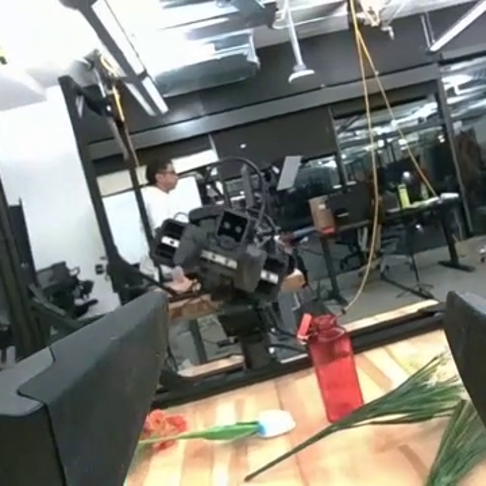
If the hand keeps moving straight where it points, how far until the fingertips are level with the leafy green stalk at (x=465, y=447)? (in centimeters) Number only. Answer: 22.2
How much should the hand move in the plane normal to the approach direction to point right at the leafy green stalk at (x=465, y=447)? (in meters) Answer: 0.167 right, then 0.273 down
